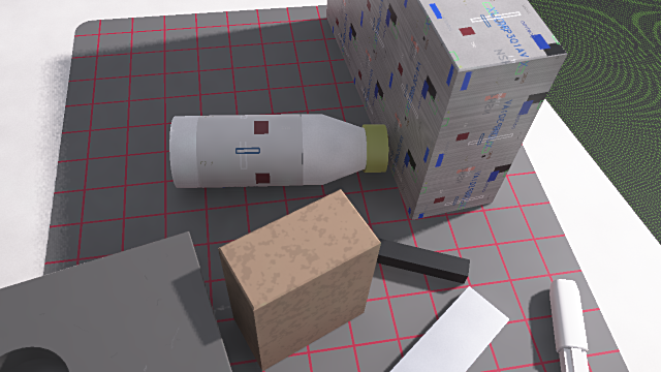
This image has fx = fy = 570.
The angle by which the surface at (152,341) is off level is 0 deg.
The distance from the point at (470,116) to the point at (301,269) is 11.4 centimeters.
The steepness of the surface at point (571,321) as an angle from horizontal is 1 deg.
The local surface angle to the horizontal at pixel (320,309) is 90 deg.
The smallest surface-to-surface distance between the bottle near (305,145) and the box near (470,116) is 0.3 centimeters.
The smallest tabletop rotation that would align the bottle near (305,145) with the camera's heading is 82 deg.
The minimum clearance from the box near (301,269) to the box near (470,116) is 5.9 centimeters.
